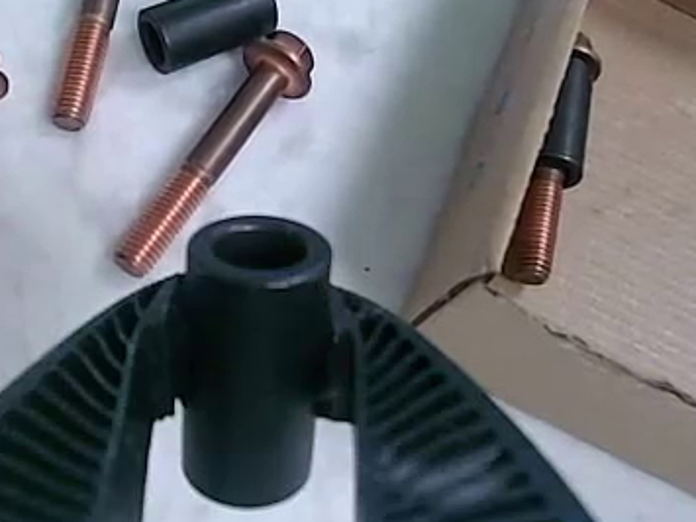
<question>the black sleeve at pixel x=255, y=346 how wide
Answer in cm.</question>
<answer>Approximately 2.1 cm</answer>
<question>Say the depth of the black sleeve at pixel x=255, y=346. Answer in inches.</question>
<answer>Approximately 4.6 in</answer>
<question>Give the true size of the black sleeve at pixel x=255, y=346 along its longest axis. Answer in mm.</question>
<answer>Approximately 42 mm</answer>
